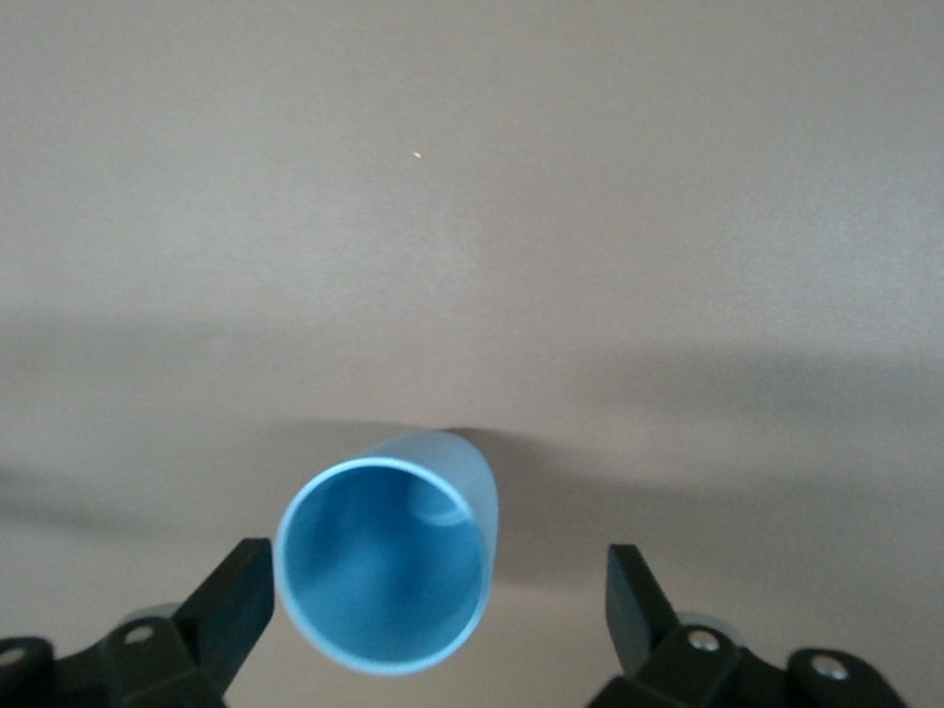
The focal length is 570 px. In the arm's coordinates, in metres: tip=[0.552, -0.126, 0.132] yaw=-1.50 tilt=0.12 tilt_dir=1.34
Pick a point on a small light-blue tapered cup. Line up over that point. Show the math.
Small light-blue tapered cup: pixel (385, 542)
Where the gripper would land: (476, 489)
Error right in the picture ≈ -0.047 m
Error up in the picture ≈ -0.032 m
Picture right, in the arm's axes = (cos(yaw), sin(yaw)) = (cos(-1.50), sin(-1.50)) = (0.071, -0.997)
Picture up, in the arm's axes = (-sin(yaw), cos(yaw)) = (0.997, 0.071)
Move = error right × picture right + error up × picture up = -0.047 × (0.071, -0.997) + (-0.032) × (0.997, 0.071) = (-0.035, 0.045) m
Goal = tip + move = (0.552, -0.126) + (-0.035, 0.045) = (0.517, -0.081) m
Length of the move = √((-0.035)² + 0.045²) = 0.057 m
Lined up before the move (within 0.02 m)? 0.057 ≥ 0.02, so no
